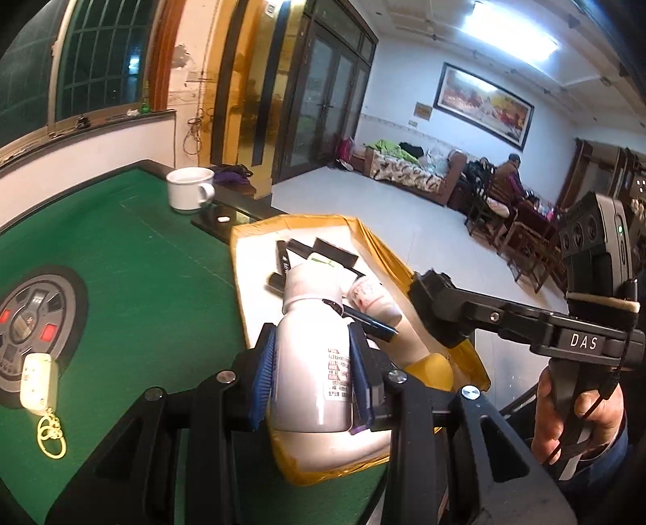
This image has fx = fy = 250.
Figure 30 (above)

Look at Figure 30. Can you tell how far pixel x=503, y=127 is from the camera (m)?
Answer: 2.87
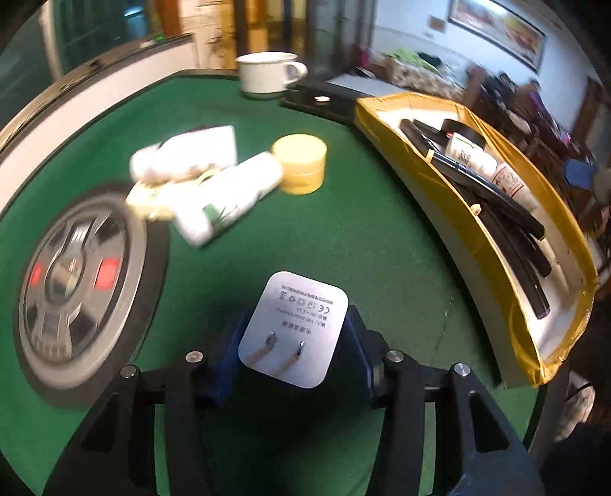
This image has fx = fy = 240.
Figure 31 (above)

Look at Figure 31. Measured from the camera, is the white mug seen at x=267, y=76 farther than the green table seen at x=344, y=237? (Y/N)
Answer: Y.
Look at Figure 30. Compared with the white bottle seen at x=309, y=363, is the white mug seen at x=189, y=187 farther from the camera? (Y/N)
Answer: Y.
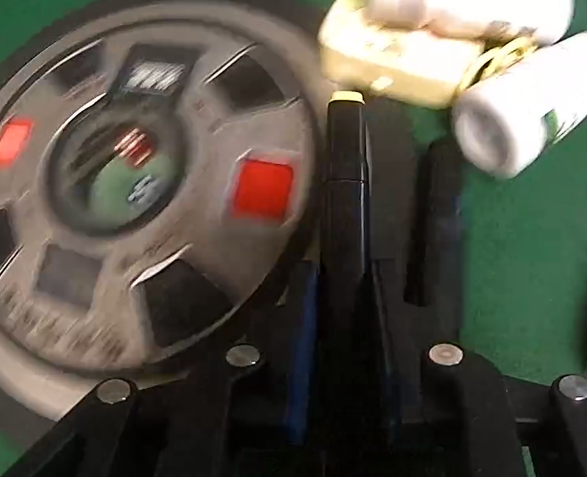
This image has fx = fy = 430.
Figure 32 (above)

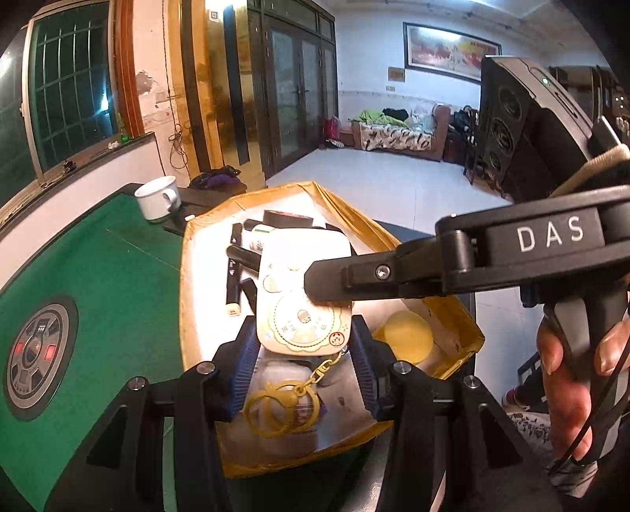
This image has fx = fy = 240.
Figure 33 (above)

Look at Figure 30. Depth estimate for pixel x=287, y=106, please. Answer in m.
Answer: 2.23
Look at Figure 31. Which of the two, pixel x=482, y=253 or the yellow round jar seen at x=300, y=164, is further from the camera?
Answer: yellow round jar seen at x=300, y=164
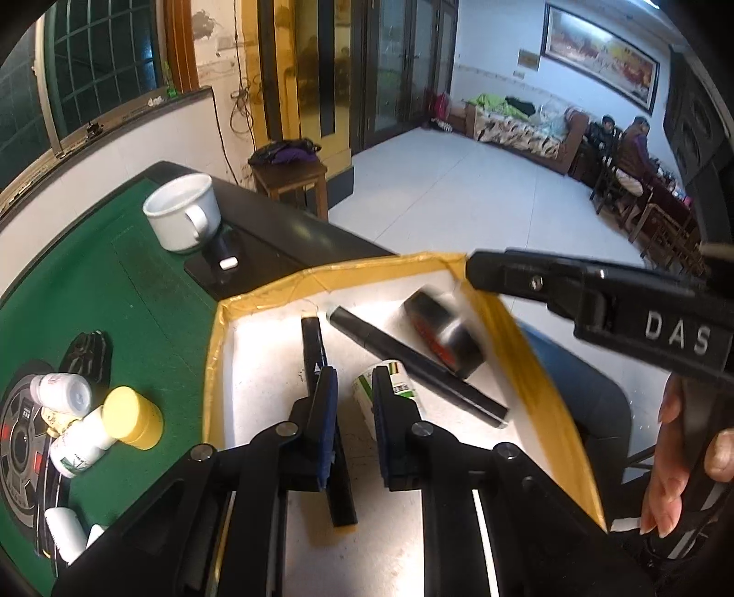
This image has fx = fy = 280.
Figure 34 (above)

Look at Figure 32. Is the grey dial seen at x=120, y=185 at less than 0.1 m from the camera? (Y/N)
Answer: N.
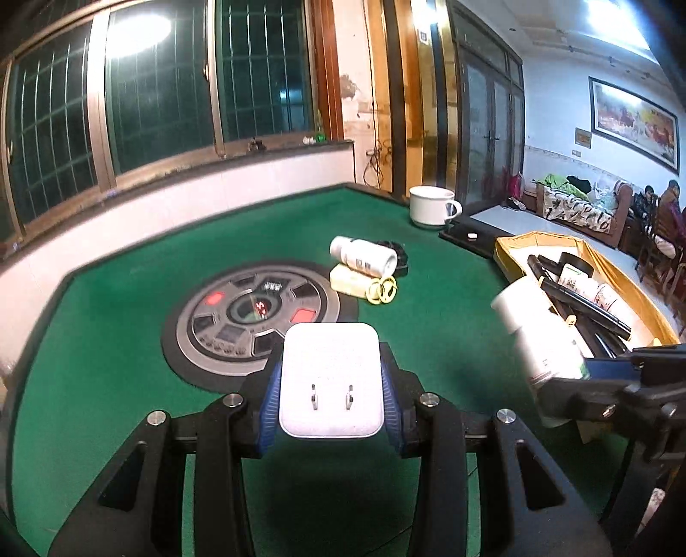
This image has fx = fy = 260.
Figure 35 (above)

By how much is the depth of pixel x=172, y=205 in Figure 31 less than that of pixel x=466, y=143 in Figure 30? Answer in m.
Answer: 3.24
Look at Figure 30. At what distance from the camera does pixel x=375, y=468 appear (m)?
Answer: 0.15
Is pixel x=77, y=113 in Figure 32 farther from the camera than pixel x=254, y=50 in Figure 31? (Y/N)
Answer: N.
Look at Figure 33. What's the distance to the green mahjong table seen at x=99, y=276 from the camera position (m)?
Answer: 0.28
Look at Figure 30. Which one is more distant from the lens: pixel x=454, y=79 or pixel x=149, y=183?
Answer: pixel x=454, y=79
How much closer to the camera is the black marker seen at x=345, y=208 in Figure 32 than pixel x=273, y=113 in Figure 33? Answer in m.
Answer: 2.29
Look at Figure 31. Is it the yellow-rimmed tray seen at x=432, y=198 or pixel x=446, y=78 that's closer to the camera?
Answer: yellow-rimmed tray seen at x=432, y=198
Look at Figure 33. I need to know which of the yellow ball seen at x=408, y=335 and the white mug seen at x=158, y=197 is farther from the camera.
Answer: white mug
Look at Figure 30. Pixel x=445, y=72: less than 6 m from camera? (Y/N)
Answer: Y.
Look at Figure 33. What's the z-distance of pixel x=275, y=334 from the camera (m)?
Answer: 0.11
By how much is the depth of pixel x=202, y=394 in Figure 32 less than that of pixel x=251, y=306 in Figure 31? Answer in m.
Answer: 0.06
